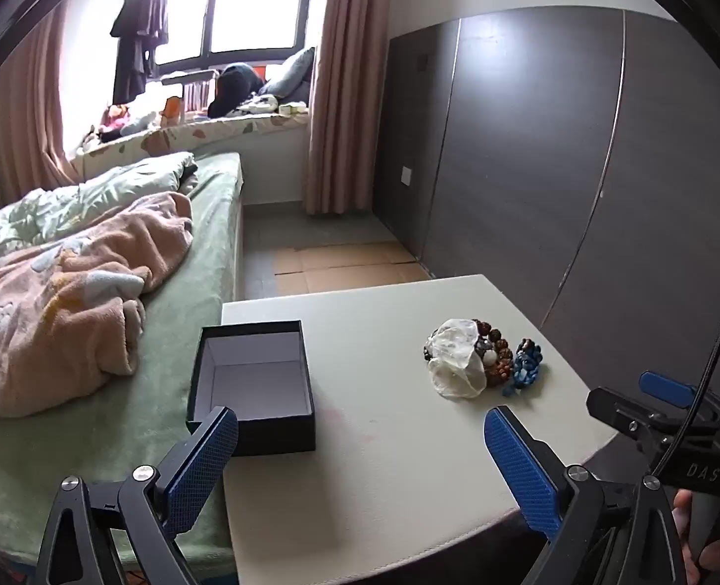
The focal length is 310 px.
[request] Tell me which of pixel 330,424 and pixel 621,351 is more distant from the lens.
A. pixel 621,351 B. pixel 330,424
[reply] A.
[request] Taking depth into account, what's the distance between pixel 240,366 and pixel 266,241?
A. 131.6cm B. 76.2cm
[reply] A.
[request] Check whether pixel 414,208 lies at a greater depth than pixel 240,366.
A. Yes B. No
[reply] A.
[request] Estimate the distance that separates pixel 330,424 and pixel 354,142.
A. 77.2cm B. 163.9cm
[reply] B.
